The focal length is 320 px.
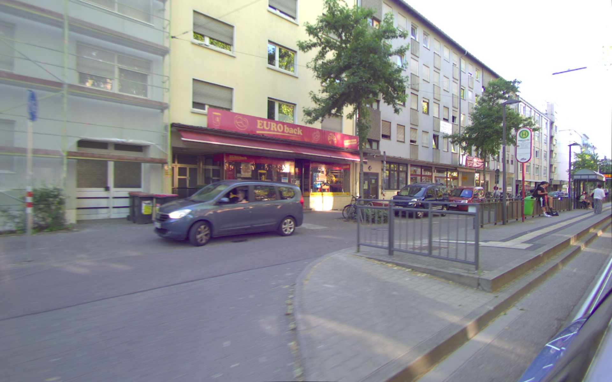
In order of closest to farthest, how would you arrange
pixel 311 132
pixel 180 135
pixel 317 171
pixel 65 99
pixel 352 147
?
pixel 65 99 → pixel 180 135 → pixel 311 132 → pixel 352 147 → pixel 317 171

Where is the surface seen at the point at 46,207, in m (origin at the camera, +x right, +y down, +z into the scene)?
(-7.39, 0.56, 9.15)

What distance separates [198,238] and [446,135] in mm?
23133

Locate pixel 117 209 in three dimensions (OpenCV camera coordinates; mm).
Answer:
(-7063, 809, 12113)

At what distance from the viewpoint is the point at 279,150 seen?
14684 millimetres

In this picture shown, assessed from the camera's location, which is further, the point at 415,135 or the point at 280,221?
the point at 415,135

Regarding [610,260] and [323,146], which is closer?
[610,260]

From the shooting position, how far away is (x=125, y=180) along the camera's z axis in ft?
40.2

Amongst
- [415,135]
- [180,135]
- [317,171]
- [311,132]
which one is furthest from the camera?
[415,135]

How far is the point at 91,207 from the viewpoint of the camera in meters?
11.5

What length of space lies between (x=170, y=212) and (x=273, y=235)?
3.16m

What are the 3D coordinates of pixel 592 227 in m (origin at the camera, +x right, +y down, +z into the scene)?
(9.87, 1.32, 10.76)

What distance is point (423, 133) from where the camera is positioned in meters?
26.8

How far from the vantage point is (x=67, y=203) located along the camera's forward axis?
1037 cm

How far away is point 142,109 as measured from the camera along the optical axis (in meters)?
11.8

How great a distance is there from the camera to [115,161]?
12050mm

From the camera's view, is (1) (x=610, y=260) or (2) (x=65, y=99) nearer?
(1) (x=610, y=260)

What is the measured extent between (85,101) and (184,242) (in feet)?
21.2

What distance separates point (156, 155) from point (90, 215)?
120 inches

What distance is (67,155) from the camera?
9702mm

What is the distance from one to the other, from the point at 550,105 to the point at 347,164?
6429cm

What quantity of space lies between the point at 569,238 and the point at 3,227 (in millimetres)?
15555

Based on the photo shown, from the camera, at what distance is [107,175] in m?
11.9
